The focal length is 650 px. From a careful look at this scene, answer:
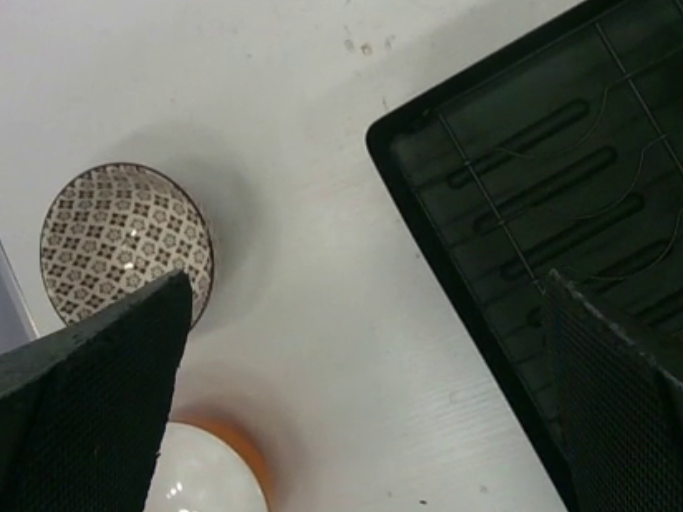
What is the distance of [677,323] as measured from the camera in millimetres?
342

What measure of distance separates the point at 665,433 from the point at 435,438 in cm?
35.1

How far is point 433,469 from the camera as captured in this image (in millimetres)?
422

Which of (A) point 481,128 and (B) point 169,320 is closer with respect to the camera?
(B) point 169,320

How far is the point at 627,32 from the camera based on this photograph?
12.70 inches

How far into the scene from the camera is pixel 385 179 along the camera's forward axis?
0.36m

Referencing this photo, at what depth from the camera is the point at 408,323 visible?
412mm

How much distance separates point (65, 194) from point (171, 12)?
5.39 inches

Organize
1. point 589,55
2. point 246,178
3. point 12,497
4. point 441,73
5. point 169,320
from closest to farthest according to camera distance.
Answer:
1. point 12,497
2. point 169,320
3. point 589,55
4. point 441,73
5. point 246,178

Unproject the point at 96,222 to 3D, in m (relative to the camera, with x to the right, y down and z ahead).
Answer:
(-0.157, -0.022, 0.429)

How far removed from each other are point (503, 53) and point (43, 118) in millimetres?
327

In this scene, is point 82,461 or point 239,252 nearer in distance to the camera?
point 82,461

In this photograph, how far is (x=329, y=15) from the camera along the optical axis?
39.5 cm

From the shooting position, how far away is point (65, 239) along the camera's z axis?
1.372 ft

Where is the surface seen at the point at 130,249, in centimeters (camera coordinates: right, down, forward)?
(-14.1, -0.5, 44.5)

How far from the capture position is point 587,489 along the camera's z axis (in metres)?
0.12

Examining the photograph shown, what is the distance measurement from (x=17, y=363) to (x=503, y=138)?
297mm

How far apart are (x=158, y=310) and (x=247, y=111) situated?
0.31 metres

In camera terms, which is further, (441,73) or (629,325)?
(441,73)

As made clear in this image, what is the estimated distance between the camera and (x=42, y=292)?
0.49 metres

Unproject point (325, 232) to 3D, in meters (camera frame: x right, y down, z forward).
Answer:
(-0.010, -0.015, 0.418)

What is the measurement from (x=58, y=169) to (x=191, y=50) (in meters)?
0.13

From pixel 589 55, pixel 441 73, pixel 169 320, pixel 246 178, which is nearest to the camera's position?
pixel 169 320
